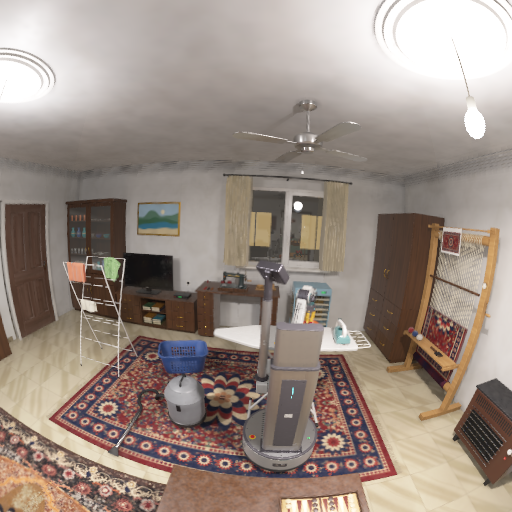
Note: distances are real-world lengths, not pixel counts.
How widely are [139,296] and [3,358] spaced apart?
2.40m

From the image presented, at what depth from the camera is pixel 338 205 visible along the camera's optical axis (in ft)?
10.37

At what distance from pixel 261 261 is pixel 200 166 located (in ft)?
9.10

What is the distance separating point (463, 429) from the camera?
112.1 cm

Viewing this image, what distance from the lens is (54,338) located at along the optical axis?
257.0cm

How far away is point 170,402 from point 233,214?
2.49 meters

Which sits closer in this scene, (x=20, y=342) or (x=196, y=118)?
(x=196, y=118)

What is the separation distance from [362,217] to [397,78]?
107.97 inches

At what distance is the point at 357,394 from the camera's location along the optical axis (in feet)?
7.08

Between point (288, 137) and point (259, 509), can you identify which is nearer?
point (259, 509)

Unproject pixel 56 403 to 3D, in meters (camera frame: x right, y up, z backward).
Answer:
(-1.977, -1.461, -1.472)

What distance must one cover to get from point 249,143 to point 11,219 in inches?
137.81

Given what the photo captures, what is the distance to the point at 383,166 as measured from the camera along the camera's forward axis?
284.0cm

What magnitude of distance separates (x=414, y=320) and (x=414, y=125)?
7.698 ft

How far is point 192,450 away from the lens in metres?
1.42

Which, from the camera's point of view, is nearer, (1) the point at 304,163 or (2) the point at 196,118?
(2) the point at 196,118

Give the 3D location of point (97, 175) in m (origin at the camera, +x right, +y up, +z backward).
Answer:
(-2.931, 1.489, -3.608)

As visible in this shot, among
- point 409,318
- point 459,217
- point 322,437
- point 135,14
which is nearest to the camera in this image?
point 135,14

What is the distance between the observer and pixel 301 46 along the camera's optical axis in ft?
2.72

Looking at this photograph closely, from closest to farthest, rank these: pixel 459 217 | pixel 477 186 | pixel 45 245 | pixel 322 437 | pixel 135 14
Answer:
pixel 135 14
pixel 322 437
pixel 477 186
pixel 459 217
pixel 45 245

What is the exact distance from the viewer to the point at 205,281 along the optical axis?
373.7 centimetres

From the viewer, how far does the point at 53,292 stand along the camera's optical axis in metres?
3.05

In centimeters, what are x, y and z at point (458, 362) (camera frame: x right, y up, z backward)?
(226.6, -119.2, -182.7)
